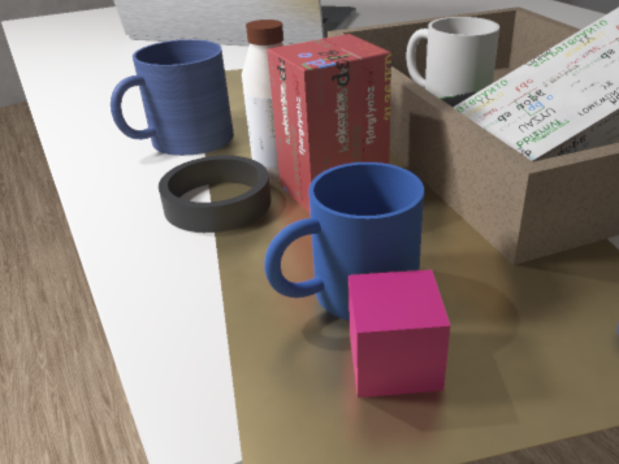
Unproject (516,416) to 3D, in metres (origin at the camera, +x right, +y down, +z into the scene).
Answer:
(0.113, 0.100, 0.318)

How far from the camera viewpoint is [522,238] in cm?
42.0

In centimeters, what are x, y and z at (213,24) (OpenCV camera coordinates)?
(-14.0, -30.6, 91.0)

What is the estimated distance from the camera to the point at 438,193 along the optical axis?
52.0cm

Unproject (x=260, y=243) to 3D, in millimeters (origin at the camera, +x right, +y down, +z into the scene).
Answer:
(-38, 9, 474)

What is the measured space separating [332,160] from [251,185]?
0.097 meters

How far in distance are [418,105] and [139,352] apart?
1.002 ft

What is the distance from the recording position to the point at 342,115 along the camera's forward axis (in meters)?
0.468

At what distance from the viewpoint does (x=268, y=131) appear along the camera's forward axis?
53.1 cm

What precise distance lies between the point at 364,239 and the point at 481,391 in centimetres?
11.0

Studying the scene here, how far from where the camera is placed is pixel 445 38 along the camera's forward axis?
0.592 metres

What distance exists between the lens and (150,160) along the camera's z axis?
60.9 centimetres

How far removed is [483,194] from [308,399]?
21.2 cm

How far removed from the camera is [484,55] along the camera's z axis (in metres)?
0.595

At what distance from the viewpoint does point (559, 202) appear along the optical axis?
0.414m

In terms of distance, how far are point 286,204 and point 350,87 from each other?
0.118 m

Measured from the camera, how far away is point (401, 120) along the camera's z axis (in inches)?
22.05
